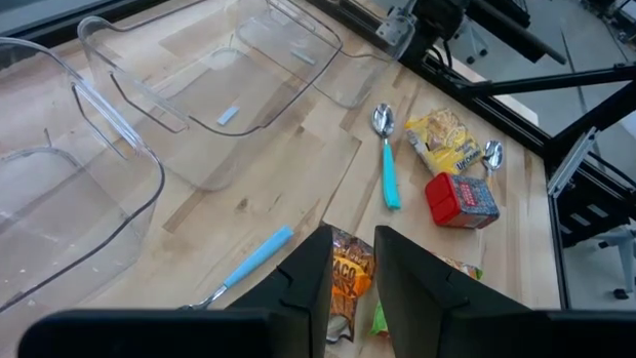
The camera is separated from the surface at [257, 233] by 13.7 in.
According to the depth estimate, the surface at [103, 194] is 12.2 in from the camera.
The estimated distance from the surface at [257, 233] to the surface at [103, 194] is 5.8 in.
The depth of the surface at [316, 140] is 18.0 in.
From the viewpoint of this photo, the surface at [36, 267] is 10.2 in away.
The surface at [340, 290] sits 13.0 in from the camera.
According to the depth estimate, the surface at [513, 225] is 20.7 in from the camera.
